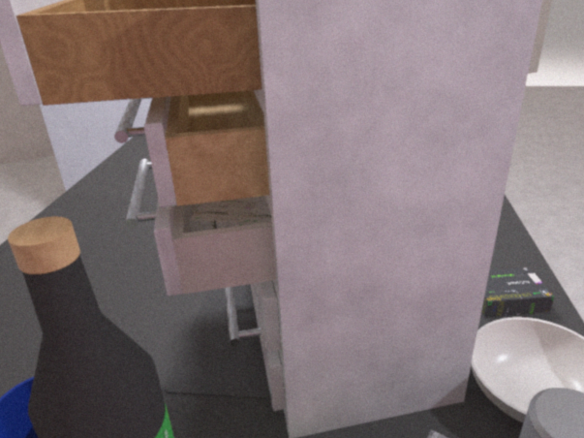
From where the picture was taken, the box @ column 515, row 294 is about 61.2 centimeters away.
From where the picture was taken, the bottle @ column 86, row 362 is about 27.5 centimeters away.
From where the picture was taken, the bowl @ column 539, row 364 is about 53.4 centimeters away.
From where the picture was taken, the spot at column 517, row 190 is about 260.7 centimeters away.
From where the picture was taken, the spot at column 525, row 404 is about 48.9 centimeters away.
